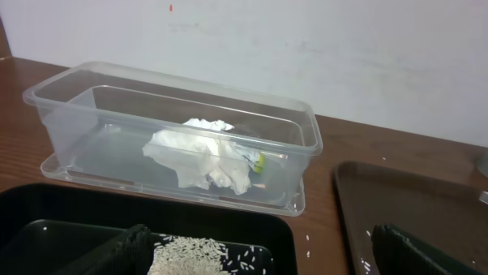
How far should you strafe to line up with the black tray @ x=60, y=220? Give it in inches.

Should be 8.1 in to the left.

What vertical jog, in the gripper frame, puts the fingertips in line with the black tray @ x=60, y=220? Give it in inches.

The gripper should go 4.5 in down.

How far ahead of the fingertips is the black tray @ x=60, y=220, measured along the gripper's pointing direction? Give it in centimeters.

13.3 cm ahead.

